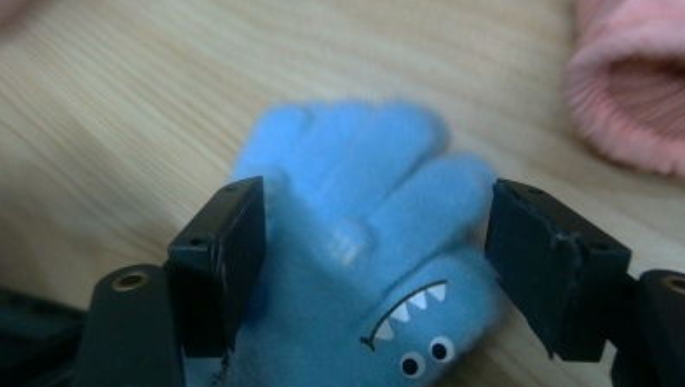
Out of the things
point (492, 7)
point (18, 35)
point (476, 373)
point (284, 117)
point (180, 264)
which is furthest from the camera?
point (18, 35)

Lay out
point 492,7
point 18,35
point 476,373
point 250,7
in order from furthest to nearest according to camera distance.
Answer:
1. point 18,35
2. point 250,7
3. point 492,7
4. point 476,373

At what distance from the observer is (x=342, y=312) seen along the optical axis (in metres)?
0.084

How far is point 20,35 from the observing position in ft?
0.637

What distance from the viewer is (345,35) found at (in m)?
0.149

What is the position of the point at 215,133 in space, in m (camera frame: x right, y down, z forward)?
(-0.049, -0.023, 0.144)

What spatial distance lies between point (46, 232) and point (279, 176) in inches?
4.18

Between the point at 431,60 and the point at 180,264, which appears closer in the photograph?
the point at 180,264

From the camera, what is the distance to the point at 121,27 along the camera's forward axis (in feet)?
0.591

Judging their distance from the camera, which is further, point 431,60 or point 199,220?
point 431,60

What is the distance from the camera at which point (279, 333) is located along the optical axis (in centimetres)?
8.6

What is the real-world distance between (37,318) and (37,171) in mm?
123

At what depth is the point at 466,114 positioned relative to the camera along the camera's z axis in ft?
0.412

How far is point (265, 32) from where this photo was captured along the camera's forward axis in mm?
159

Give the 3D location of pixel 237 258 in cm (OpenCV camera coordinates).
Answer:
(-2.1, 1.3, 7.7)

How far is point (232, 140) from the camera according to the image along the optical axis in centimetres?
14.1

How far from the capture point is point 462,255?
0.087 meters

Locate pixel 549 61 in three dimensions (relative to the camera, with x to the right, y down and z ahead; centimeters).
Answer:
(7.0, -4.4, 12.6)

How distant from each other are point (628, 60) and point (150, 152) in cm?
15.3

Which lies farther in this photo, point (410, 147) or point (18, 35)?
point (18, 35)

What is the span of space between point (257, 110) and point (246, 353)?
0.297ft

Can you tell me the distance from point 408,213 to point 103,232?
4.52 inches

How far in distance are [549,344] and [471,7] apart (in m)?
0.122
